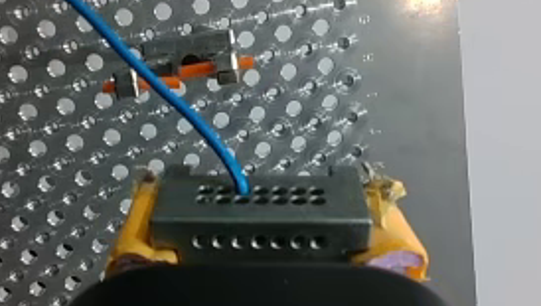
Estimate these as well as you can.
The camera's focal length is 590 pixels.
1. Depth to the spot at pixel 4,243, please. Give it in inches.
Approx. 13.2 inches.
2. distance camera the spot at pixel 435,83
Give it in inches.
Approx. 14.1 inches.
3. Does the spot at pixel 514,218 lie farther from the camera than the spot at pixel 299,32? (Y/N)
Y.
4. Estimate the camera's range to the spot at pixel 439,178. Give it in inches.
Approx. 14.6 inches.
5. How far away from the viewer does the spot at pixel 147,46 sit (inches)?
Approx. 13.1 inches.
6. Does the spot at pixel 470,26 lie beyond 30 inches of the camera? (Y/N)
N.
